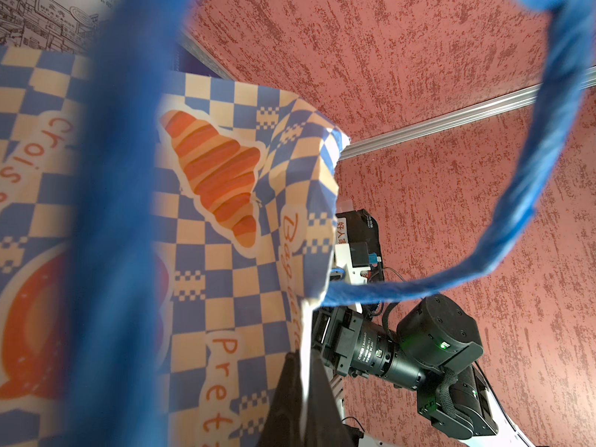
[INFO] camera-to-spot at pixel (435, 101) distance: 72.0 cm
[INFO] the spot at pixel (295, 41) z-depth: 51.9 cm
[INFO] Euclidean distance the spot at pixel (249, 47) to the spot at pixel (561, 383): 103.5 cm
